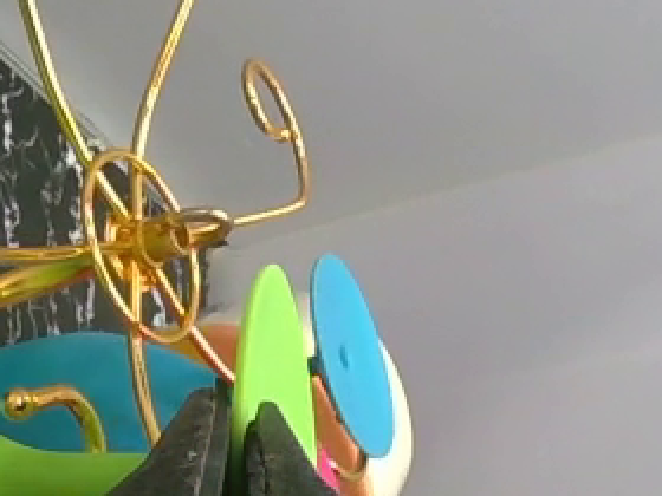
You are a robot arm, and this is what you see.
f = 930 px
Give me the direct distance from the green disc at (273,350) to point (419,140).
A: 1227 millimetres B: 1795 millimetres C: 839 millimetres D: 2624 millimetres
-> C
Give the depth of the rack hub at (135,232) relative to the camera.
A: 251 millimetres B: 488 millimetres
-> A
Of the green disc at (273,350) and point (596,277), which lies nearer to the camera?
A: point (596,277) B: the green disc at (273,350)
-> B
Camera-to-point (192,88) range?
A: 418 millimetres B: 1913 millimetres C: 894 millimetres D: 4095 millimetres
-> C
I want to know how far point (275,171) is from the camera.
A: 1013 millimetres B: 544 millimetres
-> A
